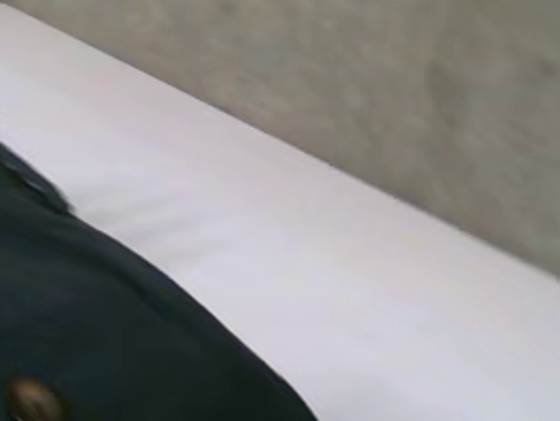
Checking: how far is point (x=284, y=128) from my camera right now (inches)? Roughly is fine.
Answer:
Roughly 31 in.
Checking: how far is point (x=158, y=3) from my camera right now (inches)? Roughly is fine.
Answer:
Roughly 33 in.
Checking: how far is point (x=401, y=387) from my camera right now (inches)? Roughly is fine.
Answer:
Roughly 17 in.
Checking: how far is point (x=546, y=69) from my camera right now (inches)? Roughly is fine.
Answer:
Roughly 25 in.
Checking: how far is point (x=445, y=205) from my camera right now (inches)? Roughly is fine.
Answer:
Roughly 28 in.
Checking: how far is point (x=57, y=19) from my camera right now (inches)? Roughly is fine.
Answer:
Roughly 36 in.
